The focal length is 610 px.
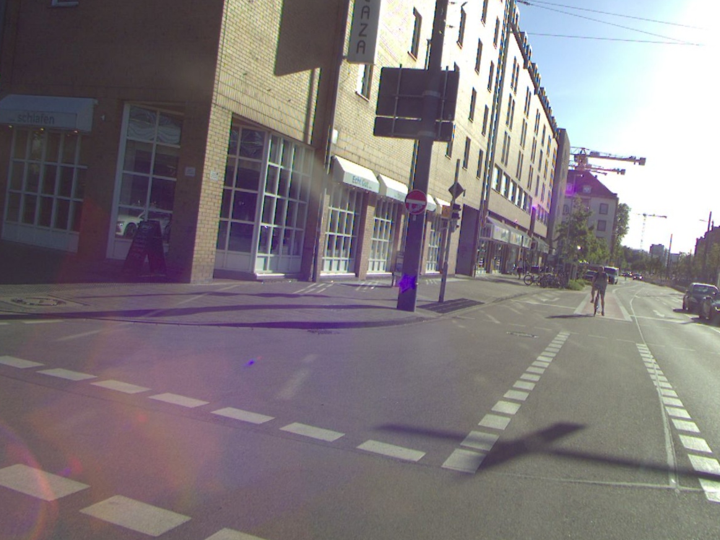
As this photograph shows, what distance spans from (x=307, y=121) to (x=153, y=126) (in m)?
4.07

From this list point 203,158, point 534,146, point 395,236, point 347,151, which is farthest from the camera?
point 534,146

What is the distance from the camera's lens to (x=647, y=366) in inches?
421

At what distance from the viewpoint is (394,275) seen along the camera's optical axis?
2201cm

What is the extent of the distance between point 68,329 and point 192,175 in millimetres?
6220

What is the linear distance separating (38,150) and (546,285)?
36274mm

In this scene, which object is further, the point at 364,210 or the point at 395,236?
the point at 395,236

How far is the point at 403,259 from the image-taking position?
22.0 m

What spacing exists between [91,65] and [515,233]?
42157 millimetres

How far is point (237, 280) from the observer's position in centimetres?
1642

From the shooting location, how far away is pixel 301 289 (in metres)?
16.6

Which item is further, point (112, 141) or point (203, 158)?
point (112, 141)

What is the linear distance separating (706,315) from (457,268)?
17.6 metres

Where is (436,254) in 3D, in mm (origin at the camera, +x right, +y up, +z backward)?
(4145, 795, -32563)

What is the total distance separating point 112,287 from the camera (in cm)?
1248

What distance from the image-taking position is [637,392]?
8.01 metres

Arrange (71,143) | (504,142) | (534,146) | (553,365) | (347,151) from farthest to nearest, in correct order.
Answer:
(534,146) > (504,142) > (347,151) > (71,143) > (553,365)

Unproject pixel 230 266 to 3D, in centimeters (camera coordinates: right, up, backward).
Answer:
(-327, 9, -1655)

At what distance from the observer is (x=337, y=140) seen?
1937 centimetres

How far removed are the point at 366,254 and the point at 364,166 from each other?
3167mm

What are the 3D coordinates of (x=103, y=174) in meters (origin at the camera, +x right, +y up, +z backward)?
(-5.98, 2.20, -15.55)

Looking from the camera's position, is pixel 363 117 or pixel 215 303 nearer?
pixel 215 303

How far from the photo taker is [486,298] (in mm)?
23718
